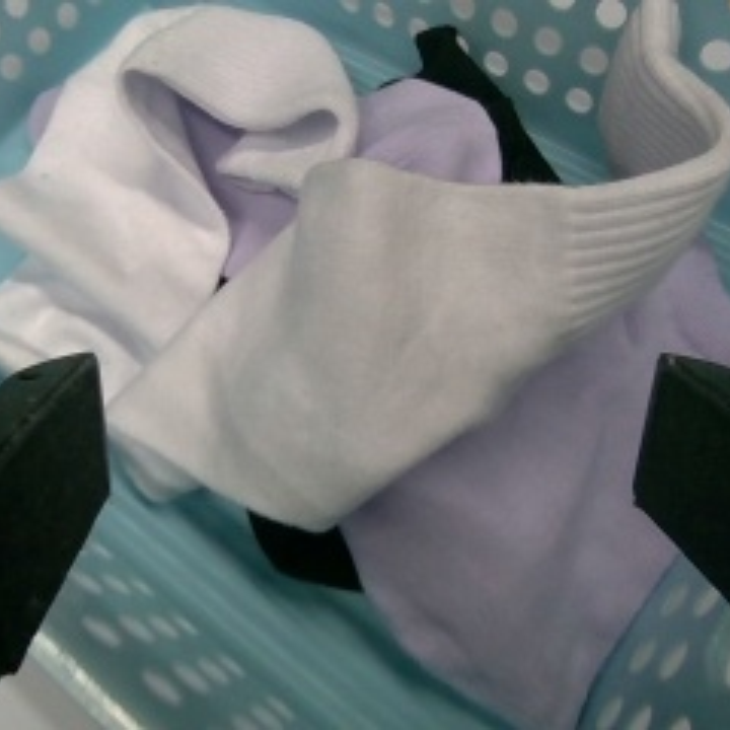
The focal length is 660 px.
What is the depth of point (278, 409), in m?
0.147
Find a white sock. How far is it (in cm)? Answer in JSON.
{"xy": [430, 281], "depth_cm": 13.7}
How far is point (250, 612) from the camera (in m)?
0.180
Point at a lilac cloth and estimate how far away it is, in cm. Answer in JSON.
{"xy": [512, 555], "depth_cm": 15.8}
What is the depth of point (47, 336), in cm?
21.0
